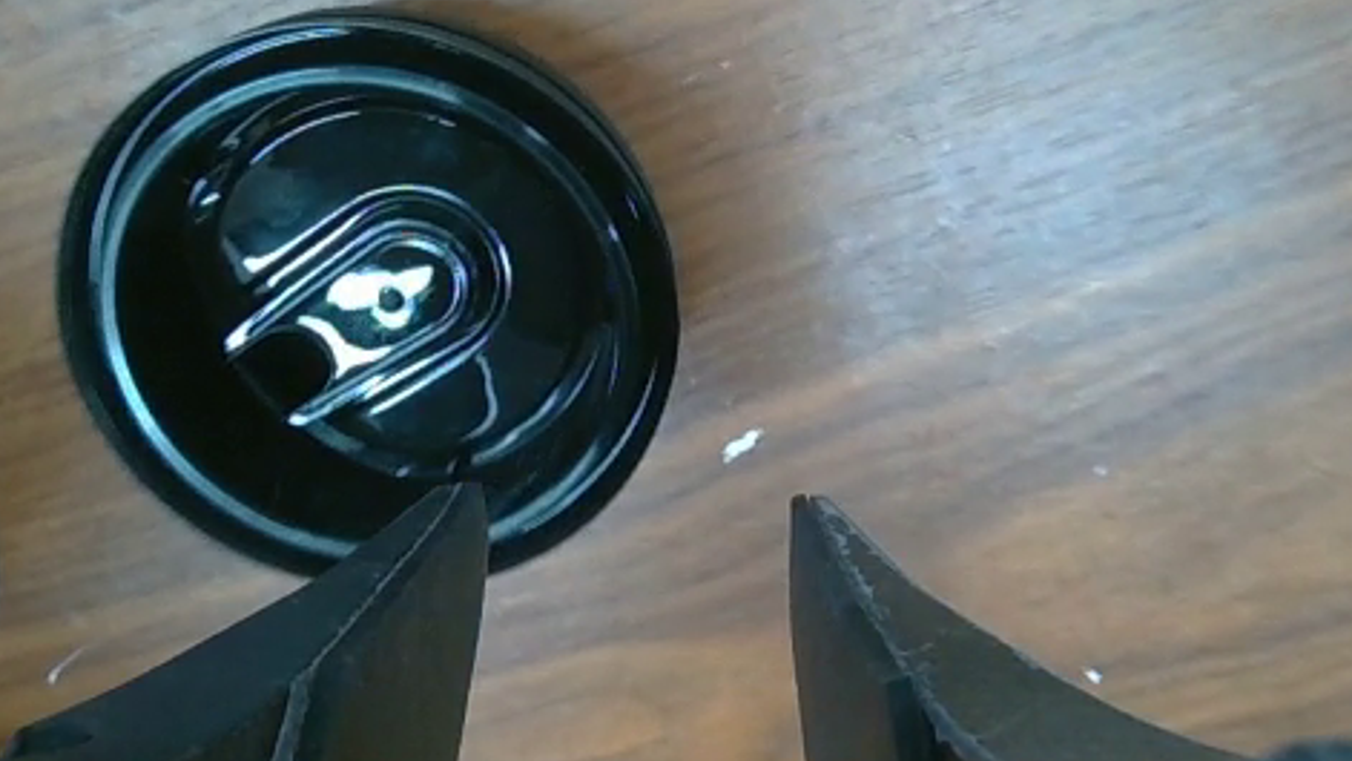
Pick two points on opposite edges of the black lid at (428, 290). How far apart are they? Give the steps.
Physical size ≈ 8.9 cm
Opposite edges: (61, 290), (673, 290)
Size in pixels = 673 − 61 = 612 px
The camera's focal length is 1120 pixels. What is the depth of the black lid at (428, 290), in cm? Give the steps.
Distance = focal length × physical size ÷ size in pixels = 1120 × 8.9 ÷ 612 = 16.3 cm
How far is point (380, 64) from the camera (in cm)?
15.4
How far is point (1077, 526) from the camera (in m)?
0.214
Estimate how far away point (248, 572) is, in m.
0.220
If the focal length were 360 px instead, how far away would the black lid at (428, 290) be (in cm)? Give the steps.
Distance = focal length × physical size ÷ size in pixels = 360 × 8.9 ÷ 612 = 5.2 cm
